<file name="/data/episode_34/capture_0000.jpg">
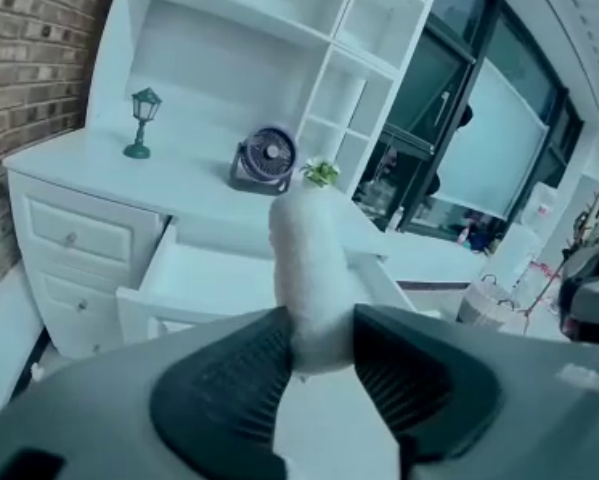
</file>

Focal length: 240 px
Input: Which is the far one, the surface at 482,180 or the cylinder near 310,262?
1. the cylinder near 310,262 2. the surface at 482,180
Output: 2
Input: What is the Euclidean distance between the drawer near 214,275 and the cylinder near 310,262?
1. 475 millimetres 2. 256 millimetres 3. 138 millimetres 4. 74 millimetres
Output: 1
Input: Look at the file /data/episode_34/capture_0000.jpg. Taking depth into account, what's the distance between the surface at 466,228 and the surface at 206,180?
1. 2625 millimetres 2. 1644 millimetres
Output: 1
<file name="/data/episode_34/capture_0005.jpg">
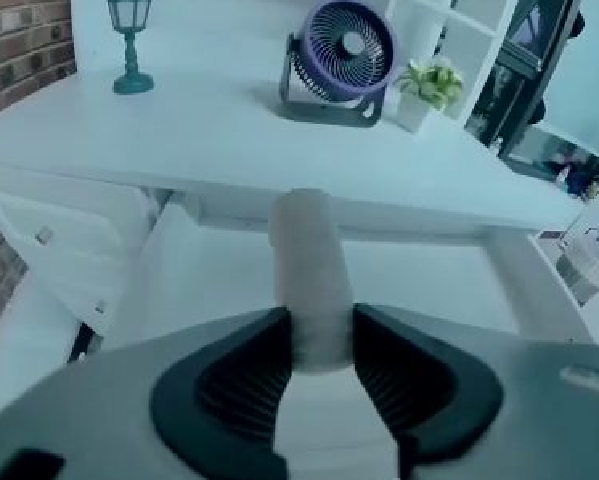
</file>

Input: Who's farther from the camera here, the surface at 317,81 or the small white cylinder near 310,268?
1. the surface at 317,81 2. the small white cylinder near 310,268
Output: 1
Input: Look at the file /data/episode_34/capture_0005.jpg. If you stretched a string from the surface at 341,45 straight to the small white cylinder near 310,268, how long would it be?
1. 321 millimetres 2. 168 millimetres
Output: 1
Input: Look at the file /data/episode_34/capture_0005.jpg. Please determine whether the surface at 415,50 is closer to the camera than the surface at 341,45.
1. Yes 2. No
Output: 2
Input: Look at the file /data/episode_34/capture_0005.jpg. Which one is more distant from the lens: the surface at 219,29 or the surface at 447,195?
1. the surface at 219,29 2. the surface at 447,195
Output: 1
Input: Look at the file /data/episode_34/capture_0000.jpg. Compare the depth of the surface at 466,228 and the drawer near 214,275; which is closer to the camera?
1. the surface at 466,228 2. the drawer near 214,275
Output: 2
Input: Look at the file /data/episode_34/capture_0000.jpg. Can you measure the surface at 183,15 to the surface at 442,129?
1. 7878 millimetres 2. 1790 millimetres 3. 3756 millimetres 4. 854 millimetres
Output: 2
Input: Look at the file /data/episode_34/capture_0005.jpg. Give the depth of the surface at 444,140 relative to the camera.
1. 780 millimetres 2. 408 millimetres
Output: 2
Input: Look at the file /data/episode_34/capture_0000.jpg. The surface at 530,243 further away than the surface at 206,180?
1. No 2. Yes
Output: 2
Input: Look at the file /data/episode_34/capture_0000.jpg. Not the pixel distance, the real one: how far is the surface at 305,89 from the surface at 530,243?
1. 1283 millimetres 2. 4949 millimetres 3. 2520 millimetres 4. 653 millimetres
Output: 3
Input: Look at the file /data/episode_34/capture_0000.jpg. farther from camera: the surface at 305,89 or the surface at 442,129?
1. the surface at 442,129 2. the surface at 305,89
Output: 1
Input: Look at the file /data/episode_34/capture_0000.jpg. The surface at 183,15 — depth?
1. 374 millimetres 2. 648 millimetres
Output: 2
